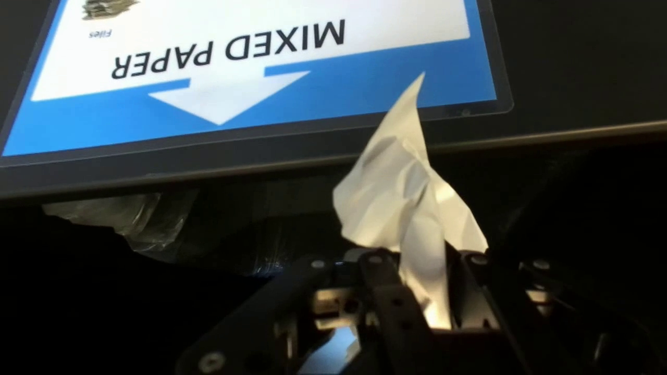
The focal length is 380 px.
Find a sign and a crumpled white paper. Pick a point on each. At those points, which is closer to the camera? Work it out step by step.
Sign: pixel (229, 52), depth ≈ 22.2 cm
Crumpled white paper: pixel (402, 202), depth ≈ 14.7 cm
Compare the depths: 14.7 < 22.2
Closer to the camera: crumpled white paper
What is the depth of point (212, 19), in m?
0.24
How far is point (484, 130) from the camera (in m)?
0.17
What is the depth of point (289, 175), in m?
0.20
